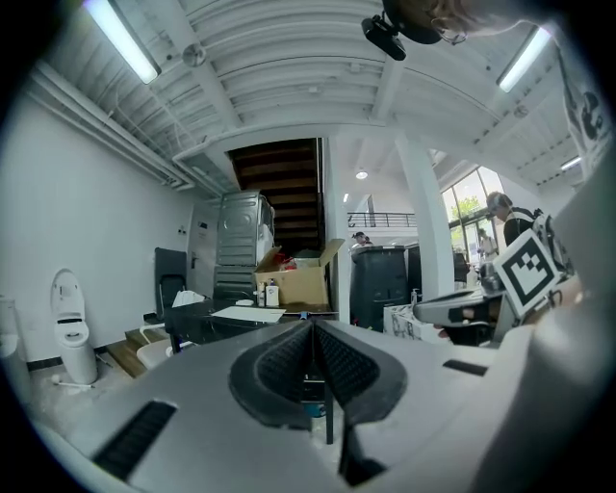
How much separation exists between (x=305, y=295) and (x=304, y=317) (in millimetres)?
363

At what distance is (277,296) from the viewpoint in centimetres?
100.7

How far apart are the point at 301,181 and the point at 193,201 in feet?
7.627

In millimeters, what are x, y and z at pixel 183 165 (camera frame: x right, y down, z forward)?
(-1850, -1204, 1567)

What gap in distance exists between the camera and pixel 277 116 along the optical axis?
132.1cm

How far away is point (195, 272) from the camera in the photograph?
97.62 inches

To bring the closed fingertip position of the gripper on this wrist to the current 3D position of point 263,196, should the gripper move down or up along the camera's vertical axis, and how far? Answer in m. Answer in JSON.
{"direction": "up", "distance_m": 0.626}

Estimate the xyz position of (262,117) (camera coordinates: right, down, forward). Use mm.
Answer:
(-555, -1527, 1338)

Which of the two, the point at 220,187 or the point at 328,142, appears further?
the point at 220,187

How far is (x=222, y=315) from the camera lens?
70.7 cm

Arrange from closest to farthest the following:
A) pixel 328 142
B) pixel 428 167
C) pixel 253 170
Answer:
pixel 428 167, pixel 328 142, pixel 253 170

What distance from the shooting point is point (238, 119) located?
1.299 m

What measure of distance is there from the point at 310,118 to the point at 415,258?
1.919 metres

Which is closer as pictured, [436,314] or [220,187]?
[436,314]

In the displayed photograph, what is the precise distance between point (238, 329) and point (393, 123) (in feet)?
7.724

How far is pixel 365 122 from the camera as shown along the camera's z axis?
1.255 meters

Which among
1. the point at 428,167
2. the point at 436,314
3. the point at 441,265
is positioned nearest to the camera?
the point at 436,314

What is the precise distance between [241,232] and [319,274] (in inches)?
37.10

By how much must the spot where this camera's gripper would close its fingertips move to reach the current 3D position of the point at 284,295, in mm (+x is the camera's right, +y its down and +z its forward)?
(-194, 311, 942)

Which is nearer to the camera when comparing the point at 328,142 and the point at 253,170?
the point at 328,142

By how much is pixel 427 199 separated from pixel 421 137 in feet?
2.832

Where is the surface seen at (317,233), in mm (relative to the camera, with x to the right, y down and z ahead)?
(163, -274, 2964)

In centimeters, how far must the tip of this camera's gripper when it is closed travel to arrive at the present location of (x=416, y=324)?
83.6

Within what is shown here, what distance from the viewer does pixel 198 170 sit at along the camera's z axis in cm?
180.3

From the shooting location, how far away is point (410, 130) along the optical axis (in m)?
1.208

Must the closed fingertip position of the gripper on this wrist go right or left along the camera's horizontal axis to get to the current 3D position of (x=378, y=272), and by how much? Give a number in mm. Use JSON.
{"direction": "right", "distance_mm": 669}

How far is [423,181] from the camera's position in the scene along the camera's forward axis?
3.627 feet
